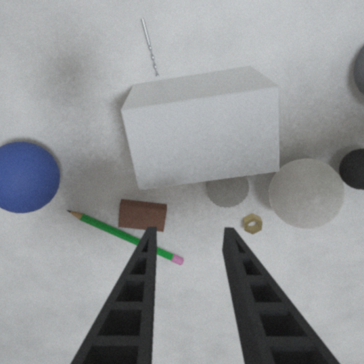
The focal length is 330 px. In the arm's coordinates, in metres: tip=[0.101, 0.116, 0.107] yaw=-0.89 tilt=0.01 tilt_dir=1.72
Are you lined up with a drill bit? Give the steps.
Drill bit: pixel (149, 44)
Spot straight below the gripper: (183, 151)
Gap right in the image ~ -0.029 m
Gap up in the image ~ 0.062 m
Image right, in the arm's axes = (cos(yaw), sin(yaw)) = (cos(-0.89), sin(-0.89)) = (0.629, -0.777)
Image up, in the arm's axes = (-sin(yaw), cos(yaw)) = (0.777, 0.629)
Move = gap right * image right + gap up * image up = -0.029 * (0.629, -0.777) + 0.062 * (0.777, 0.629) = (0.030, 0.062) m
Target = tip + move = (0.101, 0.116) + (0.030, 0.062) = (0.131, 0.178) m
Distance to move = sqrt(0.030**2 + 0.062**2) = 0.069 m
Lined up (within 0.02 m)? 0.069 >= 0.02, so no
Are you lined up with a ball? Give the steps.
Ball: pixel (306, 193)
Spot straight below the gripper: (183, 151)
Gap right in the image ~ 0.108 m
Gap up in the image ~ -0.050 m
Image right, in the arm's axes = (cos(yaw), sin(yaw)) = (cos(-0.89), sin(-0.89)) = (0.629, -0.777)
Image up, in the arm's axes = (-sin(yaw), cos(yaw)) = (0.777, 0.629)
Move = gap right * image right + gap up * image up = 0.108 * (0.629, -0.777) + (-0.050) * (0.777, 0.629) = (0.029, -0.115) m
Target = tip + move = (0.101, 0.116) + (0.029, -0.115) = (0.130, 0.001) m
Distance to move = sqrt(0.029**2 + (-0.115)**2) = 0.119 m
Lined up (within 0.02 m)? 0.119 >= 0.02, so no
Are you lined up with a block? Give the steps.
Block: pixel (141, 214)
Spot straight below the gripper: (183, 151)
Gap right in the image ~ -0.039 m
Gap up in the image ~ -0.104 m
Image right, in the arm's axes = (cos(yaw), sin(yaw)) = (cos(-0.89), sin(-0.89)) = (0.629, -0.777)
Image up, in the arm's axes = (-sin(yaw), cos(yaw)) = (0.777, 0.629)
Move = gap right * image right + gap up * image up = -0.039 * (0.629, -0.777) + (-0.104) * (0.777, 0.629) = (-0.105, -0.035) m
Target = tip + move = (0.101, 0.116) + (-0.105, -0.035) = (-0.004, 0.081) m
Distance to move = sqrt((-0.105)**2 + (-0.035)**2) = 0.111 m
Lined up (within 0.02 m)? 0.111 >= 0.02, so no
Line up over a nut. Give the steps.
Nut: pixel (254, 227)
Spot straight below the gripper: (183, 151)
Gap right in the image ~ 0.085 m
Gap up in the image ~ -0.125 m
Image right, in the arm's axes = (cos(yaw), sin(yaw)) = (cos(-0.89), sin(-0.89)) = (0.629, -0.777)
Image up, in the arm's axes = (-sin(yaw), cos(yaw)) = (0.777, 0.629)
Move = gap right * image right + gap up * image up = 0.085 * (0.629, -0.777) + (-0.125) * (0.777, 0.629) = (-0.044, -0.145) m
Target = tip + move = (0.101, 0.116) + (-0.044, -0.145) = (0.057, -0.029) m
Distance to move = sqrt((-0.044)**2 + (-0.145)**2) = 0.152 m
Lined up to begin with (within 0.02 m)? 0.152 >= 0.02, so no
